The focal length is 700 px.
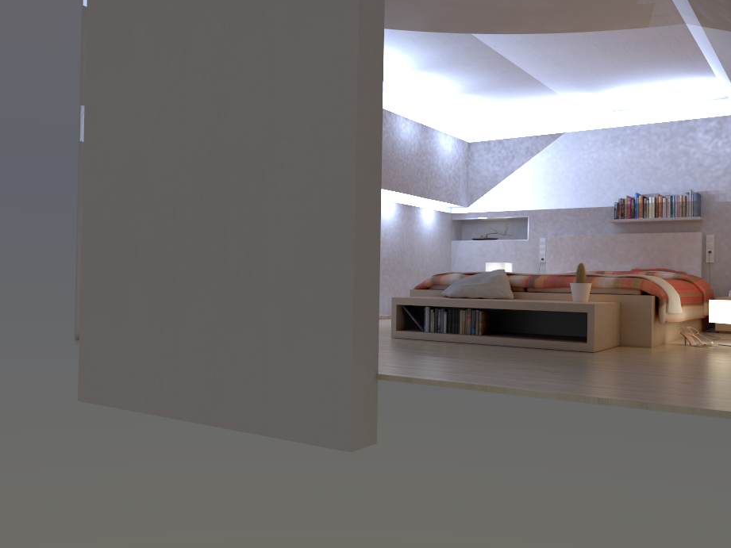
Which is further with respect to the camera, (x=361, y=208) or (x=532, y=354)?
(x=532, y=354)

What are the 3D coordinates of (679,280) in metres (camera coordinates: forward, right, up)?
(6.53, 2.88, -0.06)

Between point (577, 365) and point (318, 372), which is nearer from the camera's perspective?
point (318, 372)

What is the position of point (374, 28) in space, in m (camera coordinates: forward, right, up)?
(3.23, 0.04, 1.13)

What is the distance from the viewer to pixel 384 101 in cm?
729

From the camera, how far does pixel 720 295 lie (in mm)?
7388

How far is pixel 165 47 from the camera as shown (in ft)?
12.6

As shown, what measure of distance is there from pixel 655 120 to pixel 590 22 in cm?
292

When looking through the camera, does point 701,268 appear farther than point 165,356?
Yes

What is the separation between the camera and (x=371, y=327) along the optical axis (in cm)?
324

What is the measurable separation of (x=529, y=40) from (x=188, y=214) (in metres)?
3.39

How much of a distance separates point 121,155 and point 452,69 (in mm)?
3506

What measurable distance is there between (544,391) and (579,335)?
7.71ft

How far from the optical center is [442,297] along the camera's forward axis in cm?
544

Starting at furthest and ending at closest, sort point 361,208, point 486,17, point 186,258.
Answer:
1. point 486,17
2. point 186,258
3. point 361,208

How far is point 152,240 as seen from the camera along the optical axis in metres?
3.86

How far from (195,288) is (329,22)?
1.49 m

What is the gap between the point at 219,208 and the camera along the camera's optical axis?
11.7ft

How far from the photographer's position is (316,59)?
128 inches

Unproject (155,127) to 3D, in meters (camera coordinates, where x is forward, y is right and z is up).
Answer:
(3.86, -1.16, 0.81)

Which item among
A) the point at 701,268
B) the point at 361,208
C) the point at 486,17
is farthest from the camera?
the point at 701,268

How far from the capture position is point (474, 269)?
29.3 feet

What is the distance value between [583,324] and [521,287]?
647mm
